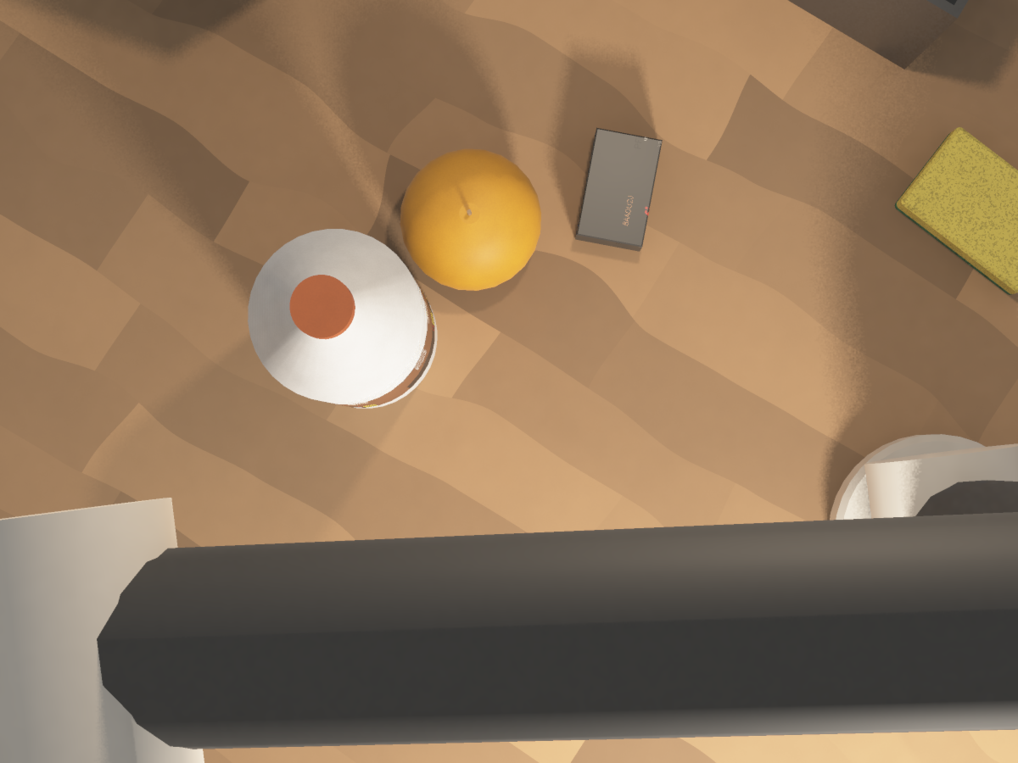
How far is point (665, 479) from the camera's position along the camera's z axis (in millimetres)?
1401

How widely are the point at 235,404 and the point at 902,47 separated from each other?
1.482 feet

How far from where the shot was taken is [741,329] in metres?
1.404

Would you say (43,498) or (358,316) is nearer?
(358,316)

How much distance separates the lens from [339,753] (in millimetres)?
1398

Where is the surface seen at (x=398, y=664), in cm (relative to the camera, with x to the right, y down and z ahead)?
(-3.7, 9.4, 77.1)

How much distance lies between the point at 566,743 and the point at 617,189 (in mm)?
335

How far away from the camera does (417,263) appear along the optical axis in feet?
4.458

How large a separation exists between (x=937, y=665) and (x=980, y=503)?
1.387 ft

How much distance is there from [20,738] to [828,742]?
2.343 ft

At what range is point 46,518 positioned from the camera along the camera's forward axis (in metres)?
0.789

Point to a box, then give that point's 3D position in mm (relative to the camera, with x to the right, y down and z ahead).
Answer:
(618,189), at (65, -114, 1373)

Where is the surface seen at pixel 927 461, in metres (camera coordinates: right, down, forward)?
(0.229, 0.044, 1.264)

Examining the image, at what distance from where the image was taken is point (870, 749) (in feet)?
4.582

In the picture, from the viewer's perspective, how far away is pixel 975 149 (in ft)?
4.524

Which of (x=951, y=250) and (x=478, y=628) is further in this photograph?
(x=951, y=250)

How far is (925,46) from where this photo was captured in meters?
1.328

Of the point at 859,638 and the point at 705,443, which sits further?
the point at 705,443
